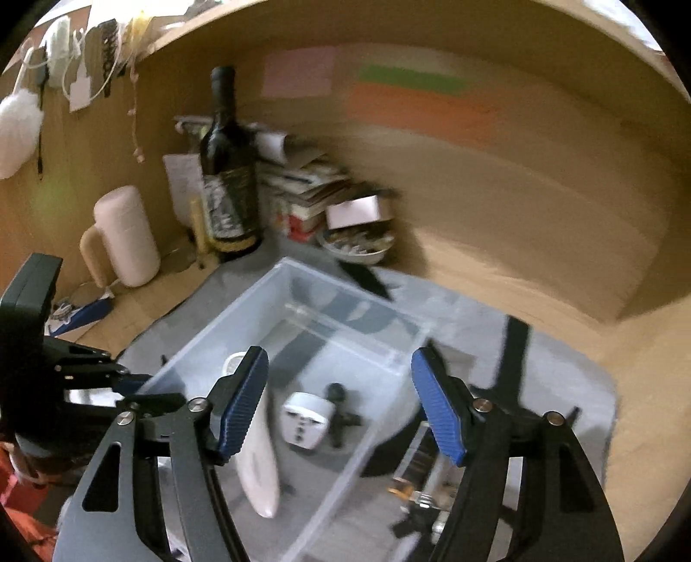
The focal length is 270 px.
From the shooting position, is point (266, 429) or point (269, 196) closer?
point (266, 429)

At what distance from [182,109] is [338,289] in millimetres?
419

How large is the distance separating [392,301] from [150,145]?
45.6 cm

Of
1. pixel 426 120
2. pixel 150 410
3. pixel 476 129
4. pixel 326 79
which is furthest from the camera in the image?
pixel 326 79

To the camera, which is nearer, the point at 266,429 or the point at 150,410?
the point at 150,410

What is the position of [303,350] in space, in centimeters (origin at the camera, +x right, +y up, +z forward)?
(-3.9, -6.9, 28.4)

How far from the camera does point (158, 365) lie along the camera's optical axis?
24.6 cm

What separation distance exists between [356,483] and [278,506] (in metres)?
0.07

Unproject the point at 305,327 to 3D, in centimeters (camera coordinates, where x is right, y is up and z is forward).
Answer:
(-3.9, -4.7, 30.6)

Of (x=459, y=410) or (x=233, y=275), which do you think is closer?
(x=459, y=410)

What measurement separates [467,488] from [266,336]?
0.896ft

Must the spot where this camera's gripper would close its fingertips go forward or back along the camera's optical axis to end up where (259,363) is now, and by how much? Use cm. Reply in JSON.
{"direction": "back", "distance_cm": 2.6}

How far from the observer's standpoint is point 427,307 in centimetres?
34.0

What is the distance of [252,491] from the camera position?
15.4 cm

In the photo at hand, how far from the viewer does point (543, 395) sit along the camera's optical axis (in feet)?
0.77

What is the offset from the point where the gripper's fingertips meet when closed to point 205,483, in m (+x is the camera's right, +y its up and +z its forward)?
(-0.032, -0.010, -0.085)

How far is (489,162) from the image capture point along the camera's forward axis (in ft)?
0.92

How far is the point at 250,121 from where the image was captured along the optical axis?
1.399 feet

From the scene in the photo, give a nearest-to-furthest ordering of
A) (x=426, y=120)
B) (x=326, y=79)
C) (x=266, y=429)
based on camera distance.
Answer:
(x=266, y=429) < (x=426, y=120) < (x=326, y=79)

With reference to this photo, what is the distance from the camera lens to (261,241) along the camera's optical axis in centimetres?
36.5

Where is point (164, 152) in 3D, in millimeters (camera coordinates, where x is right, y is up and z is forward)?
(-297, 230, 340)

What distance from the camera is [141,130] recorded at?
0.28 metres

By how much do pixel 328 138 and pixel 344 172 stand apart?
0.206ft

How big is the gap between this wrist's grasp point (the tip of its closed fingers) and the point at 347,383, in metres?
0.14

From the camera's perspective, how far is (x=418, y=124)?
30.1 centimetres

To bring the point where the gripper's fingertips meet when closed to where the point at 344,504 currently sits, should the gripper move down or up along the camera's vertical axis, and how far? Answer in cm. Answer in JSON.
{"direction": "down", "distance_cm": 14.3}

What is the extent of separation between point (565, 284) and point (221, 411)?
1.451ft
